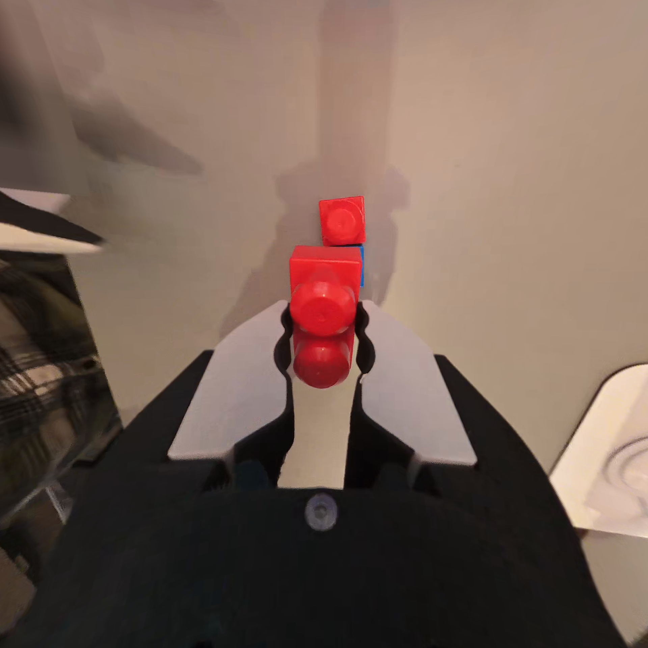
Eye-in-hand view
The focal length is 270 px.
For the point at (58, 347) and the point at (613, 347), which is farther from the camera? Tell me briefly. the point at (58, 347)
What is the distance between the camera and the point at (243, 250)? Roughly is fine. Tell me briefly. It's about 0.25 m away.
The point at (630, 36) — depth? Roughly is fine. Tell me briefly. The point at (630, 36) sits about 0.17 m away.
